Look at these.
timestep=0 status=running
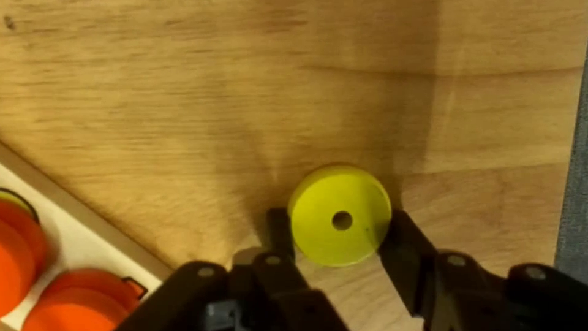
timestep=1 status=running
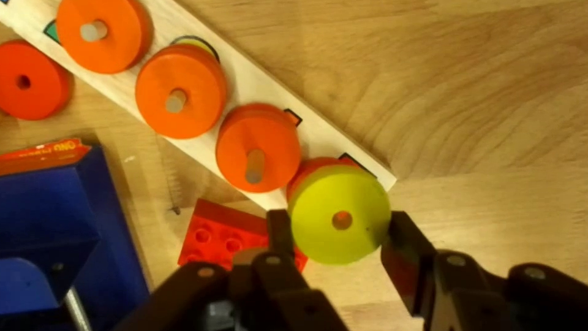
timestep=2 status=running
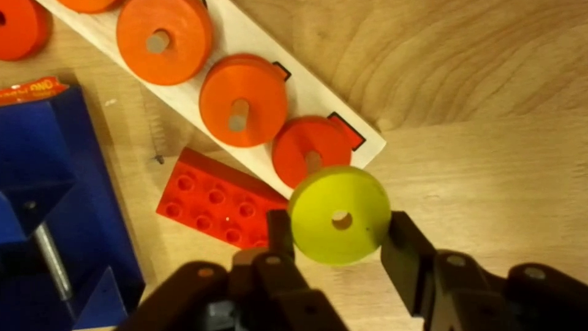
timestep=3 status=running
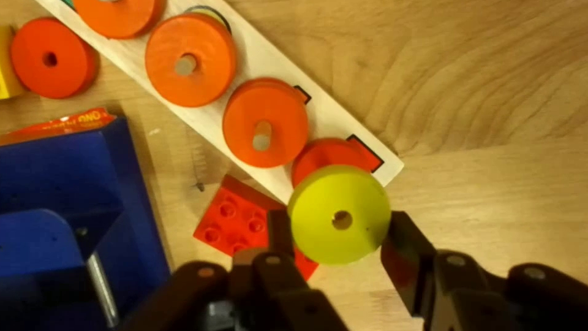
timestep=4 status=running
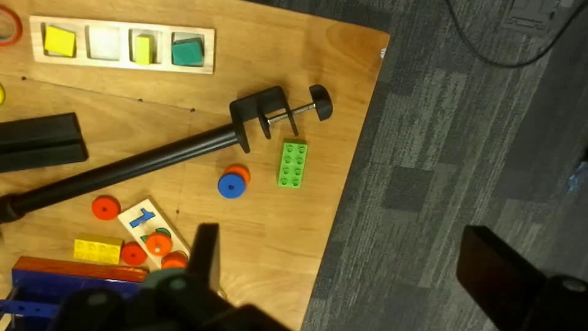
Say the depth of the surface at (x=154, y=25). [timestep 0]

14.4 cm

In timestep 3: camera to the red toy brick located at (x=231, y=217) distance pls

22.1 cm

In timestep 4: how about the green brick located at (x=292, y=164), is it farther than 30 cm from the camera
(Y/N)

Y

